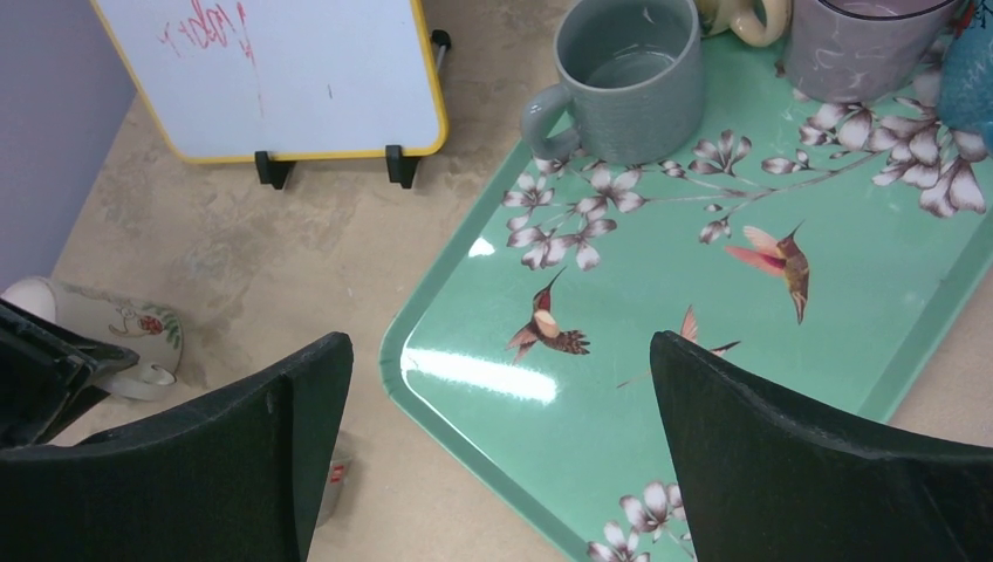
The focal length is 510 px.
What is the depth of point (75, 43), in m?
0.591
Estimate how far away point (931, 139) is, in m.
0.326
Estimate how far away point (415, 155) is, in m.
0.418
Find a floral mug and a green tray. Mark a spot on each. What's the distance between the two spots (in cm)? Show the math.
Floral mug: pixel (129, 322), depth ≈ 45.7 cm
Green tray: pixel (553, 433), depth ≈ 35.8 cm
Difference in the image plane ≈ 38.2 cm
Depth difference = 45.7 - 35.8 = 9.9 cm
Total distance = √(difference in the image plane² + depth difference²) = √(38.2² + 9.9²) = 39.5 cm
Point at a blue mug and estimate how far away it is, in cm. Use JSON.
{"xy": [966, 69], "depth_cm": 27.4}
